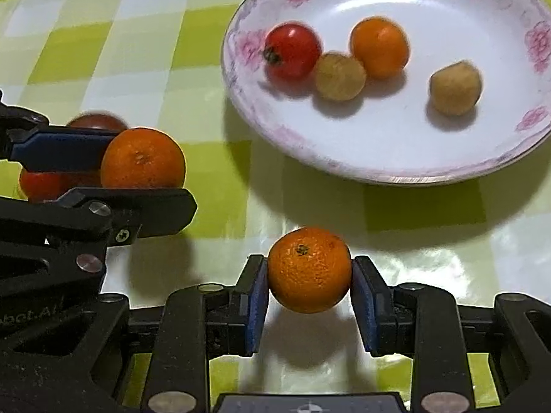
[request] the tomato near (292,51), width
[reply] 1 inch
